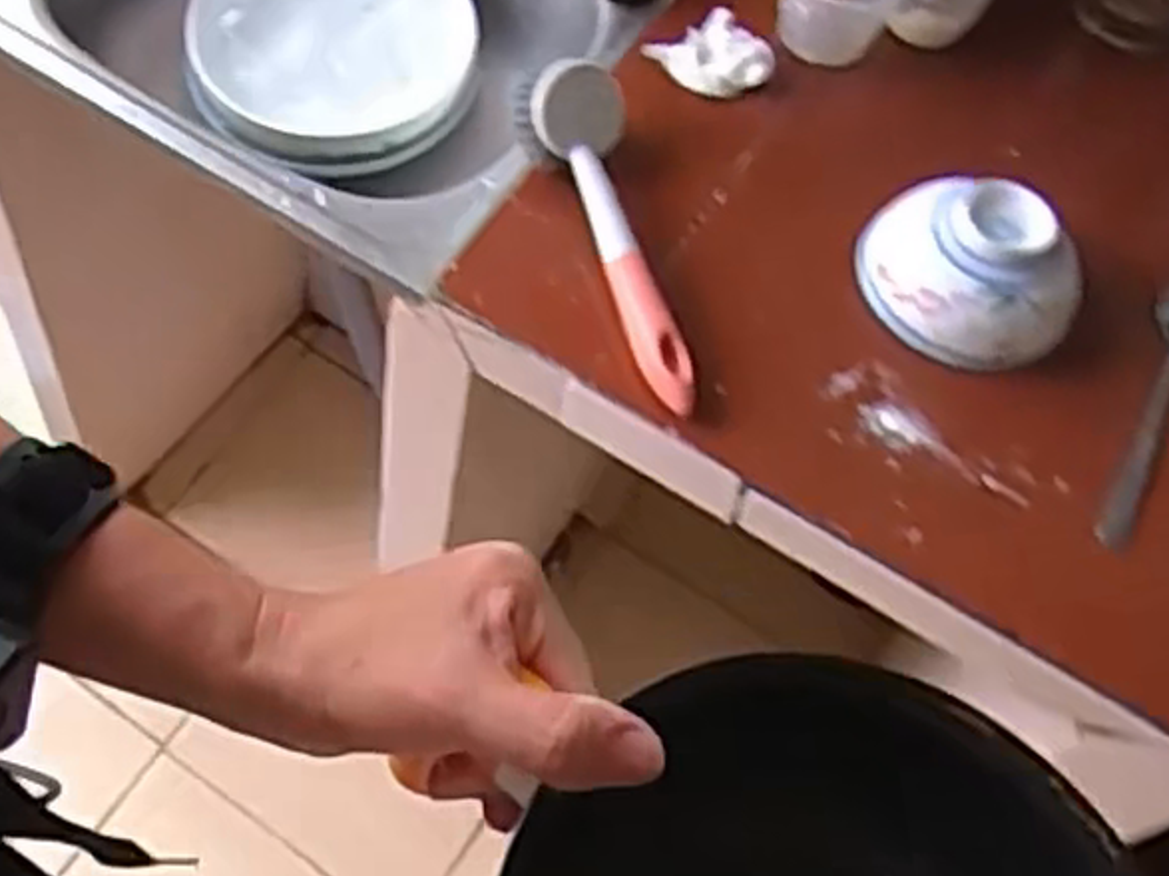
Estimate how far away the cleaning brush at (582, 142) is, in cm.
68.8
